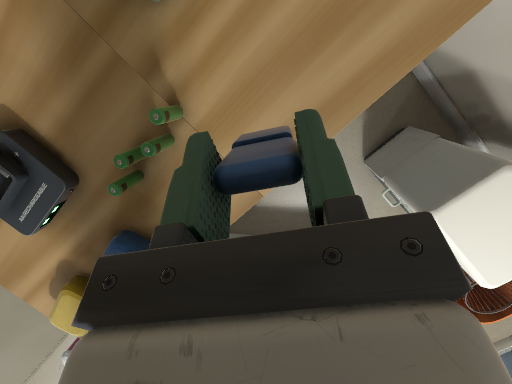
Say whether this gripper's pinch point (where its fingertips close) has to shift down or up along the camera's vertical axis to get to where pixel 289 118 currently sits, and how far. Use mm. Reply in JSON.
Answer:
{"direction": "up", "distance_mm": 54}

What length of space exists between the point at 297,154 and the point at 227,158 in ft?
0.110

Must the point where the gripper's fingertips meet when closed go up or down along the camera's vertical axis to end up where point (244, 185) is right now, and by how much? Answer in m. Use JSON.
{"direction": "down", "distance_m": 0.018}

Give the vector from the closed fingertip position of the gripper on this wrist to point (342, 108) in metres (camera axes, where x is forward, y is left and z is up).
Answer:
(0.122, -0.084, 0.062)

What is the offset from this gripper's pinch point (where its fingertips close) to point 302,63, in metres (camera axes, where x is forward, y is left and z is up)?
(0.111, -0.042, 0.101)

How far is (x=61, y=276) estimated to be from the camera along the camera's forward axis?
37.6 cm

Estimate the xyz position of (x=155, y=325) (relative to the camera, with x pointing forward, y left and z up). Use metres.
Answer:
(0.063, 0.025, -0.033)

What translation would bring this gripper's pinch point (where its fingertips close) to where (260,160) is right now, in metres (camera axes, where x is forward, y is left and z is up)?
(-0.024, 0.000, -0.008)

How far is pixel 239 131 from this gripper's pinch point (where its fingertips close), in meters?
0.148

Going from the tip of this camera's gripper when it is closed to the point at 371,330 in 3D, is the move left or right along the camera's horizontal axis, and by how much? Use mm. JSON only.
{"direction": "right", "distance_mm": 21}

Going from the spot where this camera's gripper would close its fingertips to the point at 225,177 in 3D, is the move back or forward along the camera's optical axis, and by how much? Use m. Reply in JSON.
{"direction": "back", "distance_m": 0.023}

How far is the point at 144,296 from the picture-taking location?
0.066 meters

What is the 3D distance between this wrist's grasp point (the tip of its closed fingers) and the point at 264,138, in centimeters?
1.7

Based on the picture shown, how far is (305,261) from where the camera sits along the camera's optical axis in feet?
0.204

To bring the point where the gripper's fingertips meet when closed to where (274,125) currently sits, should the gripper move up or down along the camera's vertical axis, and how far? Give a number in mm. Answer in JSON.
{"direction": "up", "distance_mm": 48}

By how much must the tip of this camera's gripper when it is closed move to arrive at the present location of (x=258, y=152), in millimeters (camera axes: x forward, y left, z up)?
(-12, 0, -2)

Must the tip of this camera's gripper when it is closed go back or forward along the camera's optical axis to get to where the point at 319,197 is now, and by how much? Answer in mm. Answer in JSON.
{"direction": "back", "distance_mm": 49}

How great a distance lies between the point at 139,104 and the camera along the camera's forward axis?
0.270m

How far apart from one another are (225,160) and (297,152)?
1.29 inches

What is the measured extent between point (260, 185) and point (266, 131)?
0.063 metres
